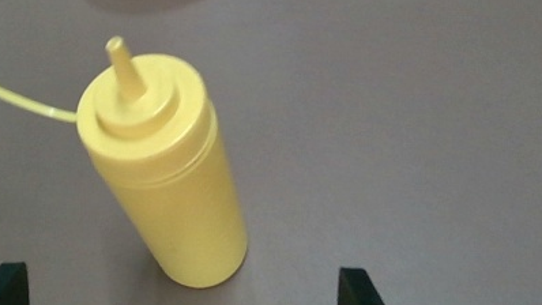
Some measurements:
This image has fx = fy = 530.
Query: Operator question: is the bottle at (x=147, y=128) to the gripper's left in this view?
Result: yes
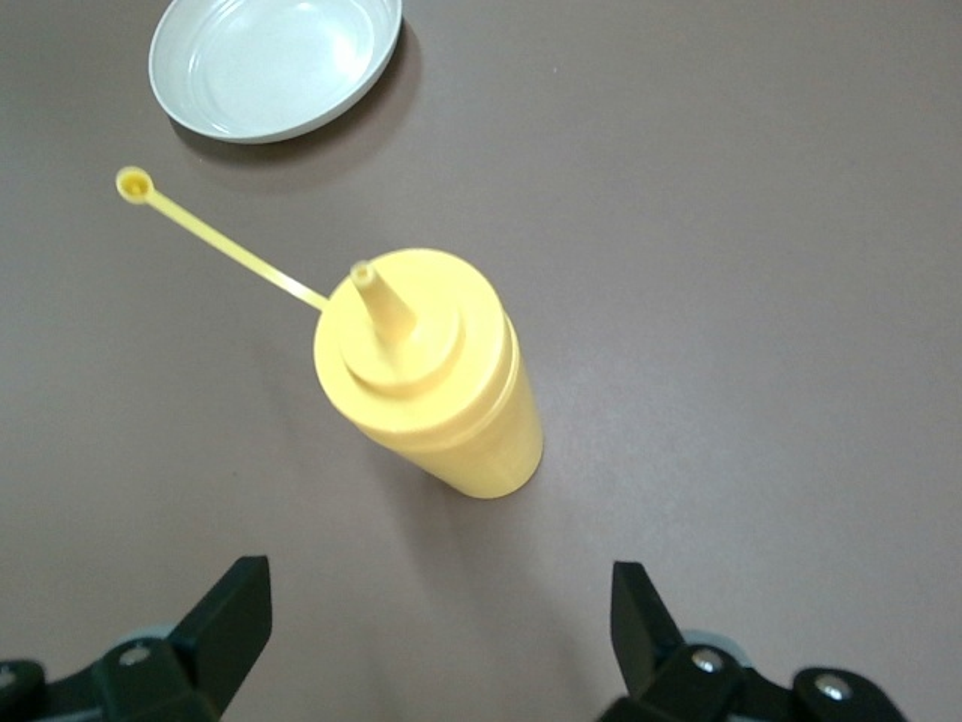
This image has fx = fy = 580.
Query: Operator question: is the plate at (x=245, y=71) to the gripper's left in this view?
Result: yes
